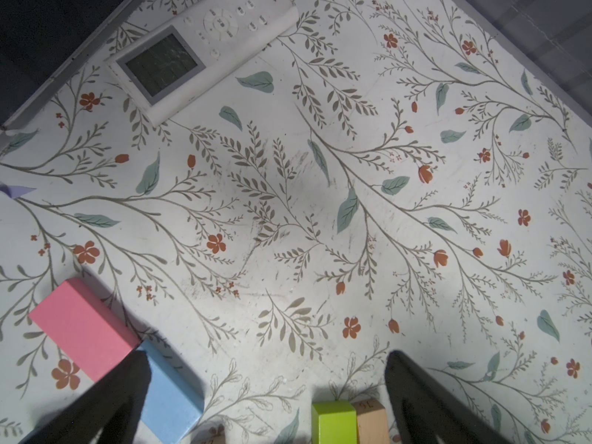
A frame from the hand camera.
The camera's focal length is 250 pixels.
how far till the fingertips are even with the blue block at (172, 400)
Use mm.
34
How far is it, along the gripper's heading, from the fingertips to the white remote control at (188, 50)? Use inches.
6.3
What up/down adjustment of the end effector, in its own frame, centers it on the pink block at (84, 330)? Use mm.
down by 41
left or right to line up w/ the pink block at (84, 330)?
left
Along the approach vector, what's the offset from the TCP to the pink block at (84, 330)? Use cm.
4.9
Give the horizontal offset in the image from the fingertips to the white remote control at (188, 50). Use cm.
left by 5.9
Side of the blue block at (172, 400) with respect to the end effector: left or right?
left
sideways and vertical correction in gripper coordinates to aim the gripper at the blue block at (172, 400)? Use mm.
left by 61, down by 84
